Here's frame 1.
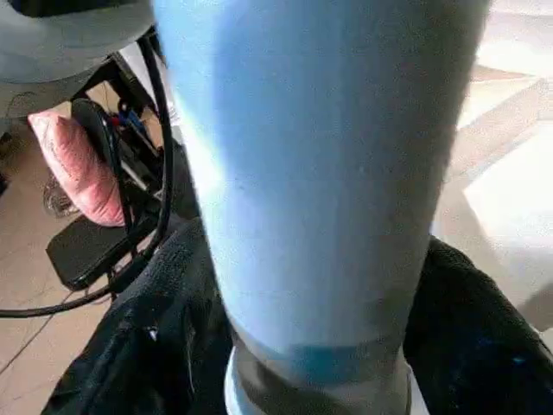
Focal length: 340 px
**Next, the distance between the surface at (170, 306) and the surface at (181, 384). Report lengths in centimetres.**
1.5 centimetres.

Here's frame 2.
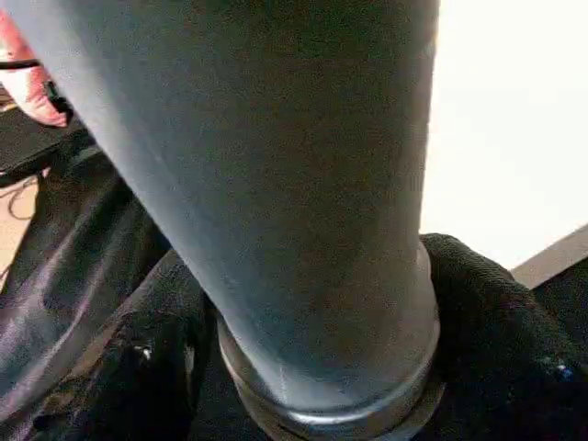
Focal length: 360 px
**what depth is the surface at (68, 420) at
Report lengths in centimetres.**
5.3 centimetres.

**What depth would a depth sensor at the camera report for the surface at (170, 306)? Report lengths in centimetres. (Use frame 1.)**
6.5 centimetres.

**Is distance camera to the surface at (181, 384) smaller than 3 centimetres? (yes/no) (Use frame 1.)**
No.

